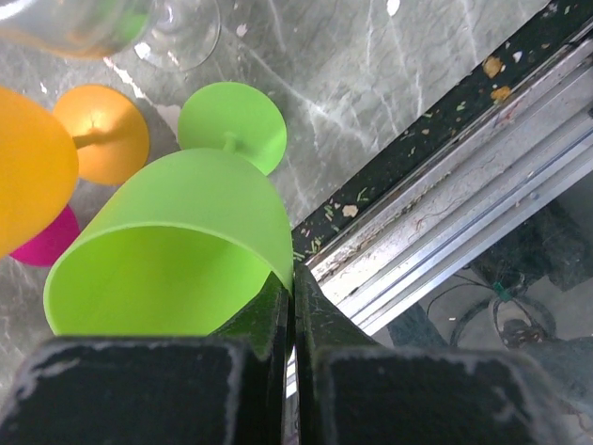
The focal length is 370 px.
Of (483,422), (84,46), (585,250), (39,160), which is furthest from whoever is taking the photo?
(585,250)

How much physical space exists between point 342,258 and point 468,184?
0.118 meters

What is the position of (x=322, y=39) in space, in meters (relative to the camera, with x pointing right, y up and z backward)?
(0.019, 0.129, -0.260)

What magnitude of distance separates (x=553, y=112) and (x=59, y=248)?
41.1 centimetres

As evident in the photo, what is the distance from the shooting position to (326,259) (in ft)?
1.041

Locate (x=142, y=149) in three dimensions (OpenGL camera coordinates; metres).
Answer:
(-0.118, 0.056, -0.281)

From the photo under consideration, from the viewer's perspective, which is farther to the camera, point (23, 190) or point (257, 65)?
point (257, 65)

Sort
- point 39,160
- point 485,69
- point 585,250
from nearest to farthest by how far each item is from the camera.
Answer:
1. point 39,160
2. point 485,69
3. point 585,250

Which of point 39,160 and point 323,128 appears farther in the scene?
point 323,128

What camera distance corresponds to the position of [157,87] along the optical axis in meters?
0.269

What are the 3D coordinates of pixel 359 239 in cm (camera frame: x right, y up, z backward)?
(5.3, -1.4, -31.0)

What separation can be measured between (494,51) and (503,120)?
53 mm

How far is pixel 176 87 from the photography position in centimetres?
26.9

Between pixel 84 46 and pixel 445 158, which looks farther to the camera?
pixel 445 158

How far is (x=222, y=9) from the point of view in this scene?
25.3 centimetres

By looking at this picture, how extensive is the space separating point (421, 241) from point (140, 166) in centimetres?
23.7

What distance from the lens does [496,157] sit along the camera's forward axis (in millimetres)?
289

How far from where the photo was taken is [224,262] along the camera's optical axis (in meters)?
0.182

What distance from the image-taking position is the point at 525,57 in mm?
282

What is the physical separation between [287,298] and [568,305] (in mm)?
335

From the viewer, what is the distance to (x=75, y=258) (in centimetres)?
11.9

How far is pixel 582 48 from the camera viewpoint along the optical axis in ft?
0.864

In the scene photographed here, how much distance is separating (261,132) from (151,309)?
0.138 metres
